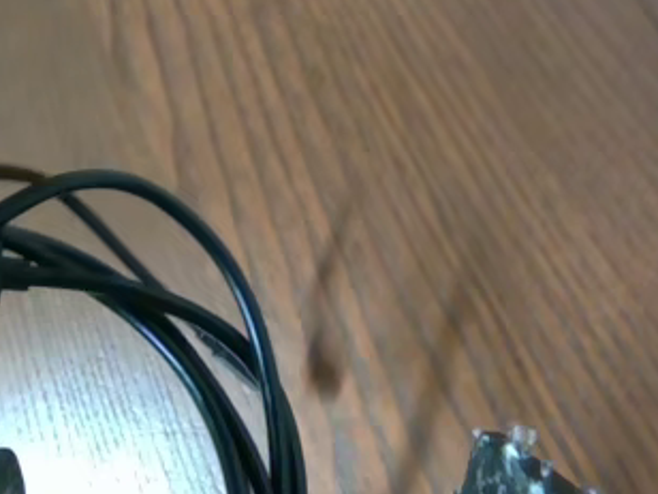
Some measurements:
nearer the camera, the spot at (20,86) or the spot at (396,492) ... the spot at (396,492)
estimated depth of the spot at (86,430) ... 26 cm
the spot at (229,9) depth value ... 32 cm
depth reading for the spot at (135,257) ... 29 cm
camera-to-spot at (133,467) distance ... 26 cm
